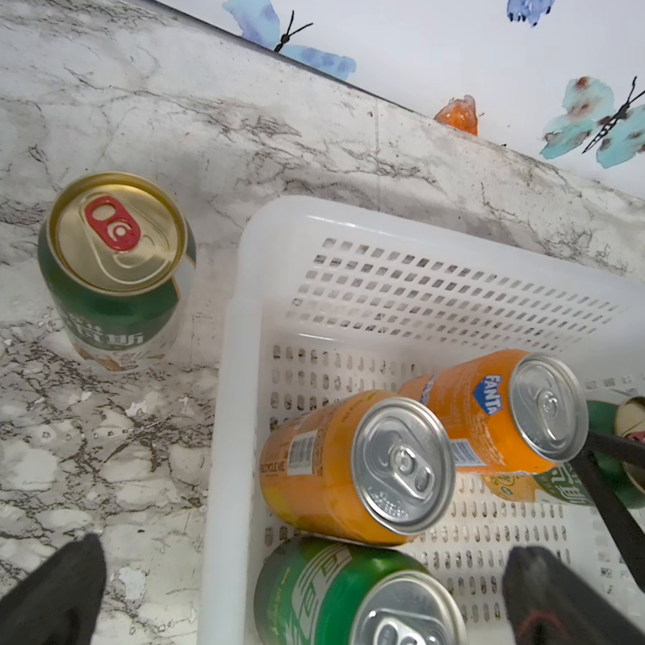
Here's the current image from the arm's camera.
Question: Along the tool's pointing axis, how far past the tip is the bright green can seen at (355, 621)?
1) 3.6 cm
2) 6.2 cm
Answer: 1) 3.6 cm

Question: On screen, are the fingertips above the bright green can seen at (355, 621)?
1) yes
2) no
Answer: 1) yes

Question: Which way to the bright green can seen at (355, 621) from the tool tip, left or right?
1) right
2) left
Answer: 1) right

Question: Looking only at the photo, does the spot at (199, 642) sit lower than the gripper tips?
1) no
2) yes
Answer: 2) yes

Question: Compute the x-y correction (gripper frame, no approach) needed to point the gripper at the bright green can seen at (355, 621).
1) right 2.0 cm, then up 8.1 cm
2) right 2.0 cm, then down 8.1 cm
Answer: 2) right 2.0 cm, then down 8.1 cm

